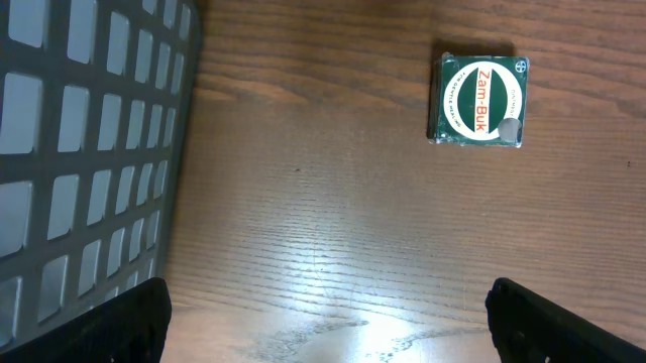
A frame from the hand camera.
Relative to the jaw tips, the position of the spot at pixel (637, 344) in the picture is lower.
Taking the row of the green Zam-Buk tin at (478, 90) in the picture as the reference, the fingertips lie below it.
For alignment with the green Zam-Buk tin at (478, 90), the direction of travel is right.
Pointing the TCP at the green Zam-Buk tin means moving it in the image up.
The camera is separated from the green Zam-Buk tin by 0.232 m.
